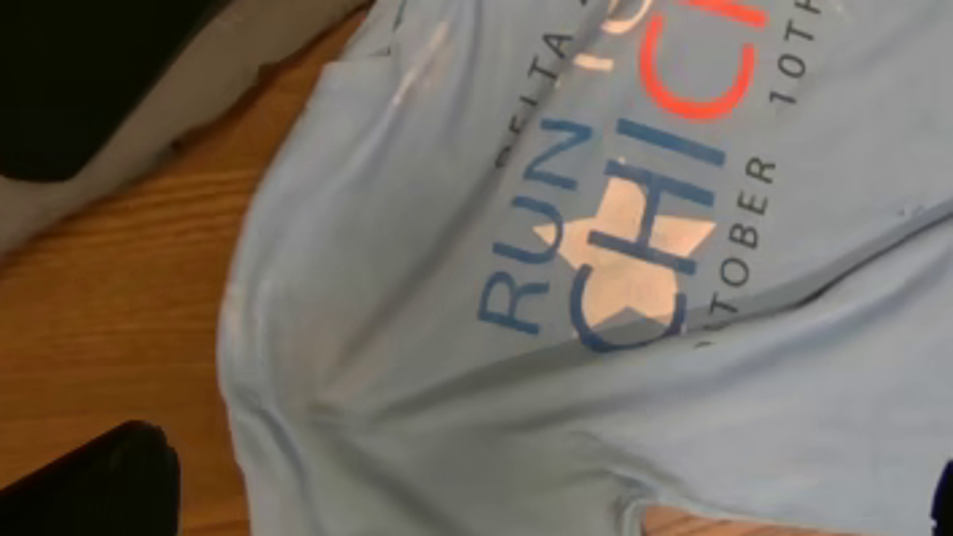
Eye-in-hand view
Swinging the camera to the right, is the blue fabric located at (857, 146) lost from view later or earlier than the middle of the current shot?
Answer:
later
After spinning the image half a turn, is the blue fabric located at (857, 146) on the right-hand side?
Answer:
no
